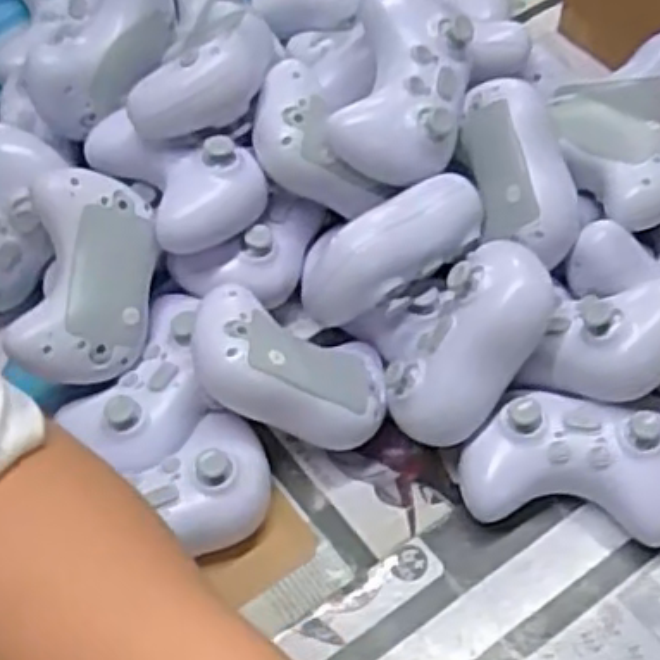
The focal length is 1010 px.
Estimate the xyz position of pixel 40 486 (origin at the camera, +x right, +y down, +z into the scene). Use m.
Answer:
(-0.084, 0.045, 0.289)

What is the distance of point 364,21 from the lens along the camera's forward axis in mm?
610

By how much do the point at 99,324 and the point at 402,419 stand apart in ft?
0.545

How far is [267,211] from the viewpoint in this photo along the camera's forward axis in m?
0.593

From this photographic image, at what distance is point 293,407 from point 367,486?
2.66 inches

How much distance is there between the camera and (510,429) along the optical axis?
518 mm

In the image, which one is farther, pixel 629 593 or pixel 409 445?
pixel 409 445

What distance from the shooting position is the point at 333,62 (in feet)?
2.037

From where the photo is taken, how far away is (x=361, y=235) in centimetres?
53.6

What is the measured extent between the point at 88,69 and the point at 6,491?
1.198ft

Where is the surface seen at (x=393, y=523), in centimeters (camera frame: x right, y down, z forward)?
(3.4, 10.2, 53.2)

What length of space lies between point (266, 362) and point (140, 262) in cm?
9.2

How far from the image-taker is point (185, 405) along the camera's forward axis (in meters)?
0.539

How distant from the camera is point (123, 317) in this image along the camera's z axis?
53.4 cm

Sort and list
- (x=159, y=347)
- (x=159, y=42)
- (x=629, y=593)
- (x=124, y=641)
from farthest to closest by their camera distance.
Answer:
(x=159, y=42)
(x=159, y=347)
(x=629, y=593)
(x=124, y=641)

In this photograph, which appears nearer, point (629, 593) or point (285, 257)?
point (629, 593)

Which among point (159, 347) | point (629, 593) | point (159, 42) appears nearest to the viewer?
point (629, 593)

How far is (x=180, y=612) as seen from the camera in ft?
0.824

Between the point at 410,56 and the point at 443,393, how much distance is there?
189mm

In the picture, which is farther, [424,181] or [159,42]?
[159,42]

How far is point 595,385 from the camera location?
522 mm

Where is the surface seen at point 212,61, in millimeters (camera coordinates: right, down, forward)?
(-62, -142, 539)

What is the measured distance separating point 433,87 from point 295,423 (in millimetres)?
202
